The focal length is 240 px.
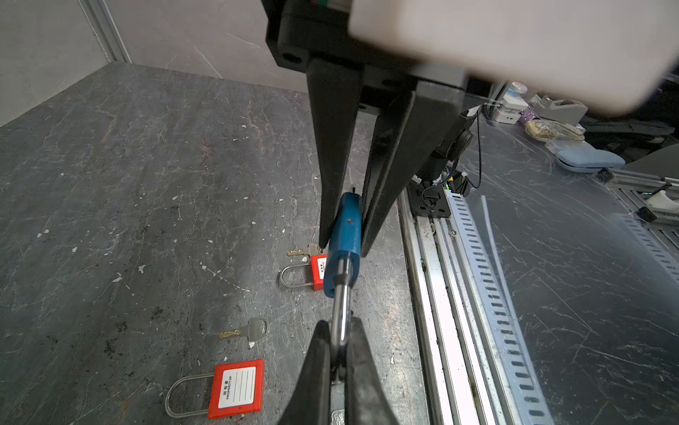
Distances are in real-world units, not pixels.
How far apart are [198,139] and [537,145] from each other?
819 millimetres

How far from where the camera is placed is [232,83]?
0.622 meters

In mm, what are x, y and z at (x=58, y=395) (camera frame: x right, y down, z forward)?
(-258, 167, 219)

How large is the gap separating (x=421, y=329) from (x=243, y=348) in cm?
21.4

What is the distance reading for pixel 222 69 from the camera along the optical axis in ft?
2.222

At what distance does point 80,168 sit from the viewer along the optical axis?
1.251 ft

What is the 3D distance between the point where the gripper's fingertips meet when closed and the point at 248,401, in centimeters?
19.6

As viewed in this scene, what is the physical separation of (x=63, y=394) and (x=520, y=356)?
485mm

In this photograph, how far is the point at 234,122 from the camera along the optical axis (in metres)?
0.518

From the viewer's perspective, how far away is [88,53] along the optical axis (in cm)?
57.0

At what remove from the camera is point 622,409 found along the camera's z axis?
0.899 feet

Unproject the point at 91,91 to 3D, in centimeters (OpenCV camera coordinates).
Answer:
(-53.5, -22.1, 51.3)

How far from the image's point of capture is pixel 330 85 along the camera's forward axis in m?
0.084

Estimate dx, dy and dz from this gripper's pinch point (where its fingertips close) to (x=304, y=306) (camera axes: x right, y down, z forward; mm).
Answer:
(-43, 72, 204)

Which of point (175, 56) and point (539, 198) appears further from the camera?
point (175, 56)

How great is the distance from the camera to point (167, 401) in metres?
0.225

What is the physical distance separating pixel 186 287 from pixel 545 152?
0.821 meters

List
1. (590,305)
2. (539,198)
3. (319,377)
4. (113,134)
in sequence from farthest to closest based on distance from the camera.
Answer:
(539,198) → (113,134) → (590,305) → (319,377)

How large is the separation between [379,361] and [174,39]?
32.61 inches

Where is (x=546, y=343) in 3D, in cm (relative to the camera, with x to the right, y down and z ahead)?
(27.0, 17.2, 30.9)

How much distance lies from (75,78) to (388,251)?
76.9 centimetres

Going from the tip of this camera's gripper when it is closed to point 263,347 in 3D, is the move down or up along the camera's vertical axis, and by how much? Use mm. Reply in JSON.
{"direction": "down", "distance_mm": 101}

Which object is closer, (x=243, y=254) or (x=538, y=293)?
(x=243, y=254)

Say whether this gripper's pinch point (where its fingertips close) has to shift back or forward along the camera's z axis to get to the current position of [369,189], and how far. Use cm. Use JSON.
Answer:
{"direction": "forward", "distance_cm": 2.3}

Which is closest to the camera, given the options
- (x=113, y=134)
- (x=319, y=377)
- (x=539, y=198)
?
(x=319, y=377)

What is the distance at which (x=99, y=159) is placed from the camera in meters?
0.400

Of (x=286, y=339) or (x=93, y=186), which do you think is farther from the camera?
(x=93, y=186)
